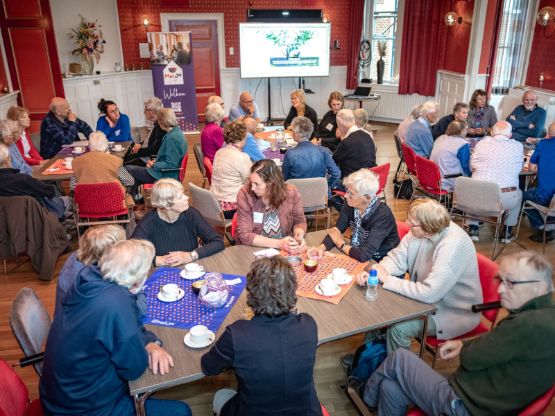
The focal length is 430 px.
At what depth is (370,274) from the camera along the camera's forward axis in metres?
2.42

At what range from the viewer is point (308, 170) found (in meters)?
4.51

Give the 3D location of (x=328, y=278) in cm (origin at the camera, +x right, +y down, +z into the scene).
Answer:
(30, 41, 253)

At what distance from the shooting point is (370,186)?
114 inches

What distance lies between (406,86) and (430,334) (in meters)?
8.70

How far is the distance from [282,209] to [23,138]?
409 centimetres

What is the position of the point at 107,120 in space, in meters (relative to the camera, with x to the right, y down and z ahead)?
(-2.42, -1.24, 6.19)

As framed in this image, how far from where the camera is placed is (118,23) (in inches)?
380

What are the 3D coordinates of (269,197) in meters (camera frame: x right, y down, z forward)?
(-0.06, -0.07, 3.20)

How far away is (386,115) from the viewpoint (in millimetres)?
10883

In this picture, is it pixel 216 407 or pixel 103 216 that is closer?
pixel 216 407

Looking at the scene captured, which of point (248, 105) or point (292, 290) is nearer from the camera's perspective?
point (292, 290)

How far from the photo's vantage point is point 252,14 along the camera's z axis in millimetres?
10109

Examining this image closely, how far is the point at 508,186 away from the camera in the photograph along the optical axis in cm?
446

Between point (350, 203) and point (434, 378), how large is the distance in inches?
51.2

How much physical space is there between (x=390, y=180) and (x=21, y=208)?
17.0ft

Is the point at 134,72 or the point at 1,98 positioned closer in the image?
the point at 1,98

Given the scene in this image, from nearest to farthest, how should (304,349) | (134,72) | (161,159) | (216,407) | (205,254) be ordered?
(304,349) < (216,407) < (205,254) < (161,159) < (134,72)

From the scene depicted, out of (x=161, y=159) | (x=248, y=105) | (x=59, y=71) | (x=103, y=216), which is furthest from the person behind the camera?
(x=59, y=71)

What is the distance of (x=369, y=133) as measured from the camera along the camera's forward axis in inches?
201

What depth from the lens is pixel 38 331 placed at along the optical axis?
229 centimetres

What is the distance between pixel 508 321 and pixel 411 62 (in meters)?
9.23

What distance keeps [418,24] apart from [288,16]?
2.98 m
